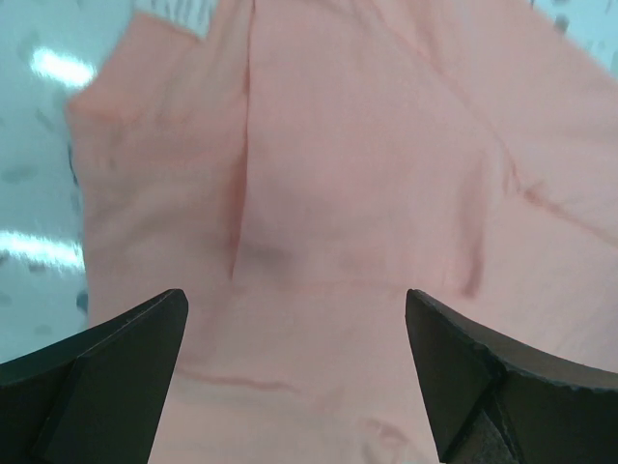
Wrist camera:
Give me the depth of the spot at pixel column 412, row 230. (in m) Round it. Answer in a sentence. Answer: Looking through the camera, the spot at pixel column 412, row 230 is about 0.26 meters away.
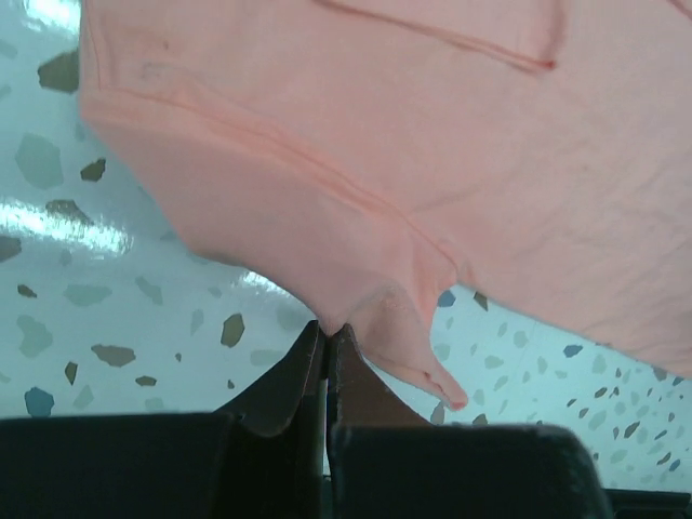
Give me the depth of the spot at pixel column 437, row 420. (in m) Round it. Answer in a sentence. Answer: Looking through the camera, the spot at pixel column 437, row 420 is about 0.30 meters away.
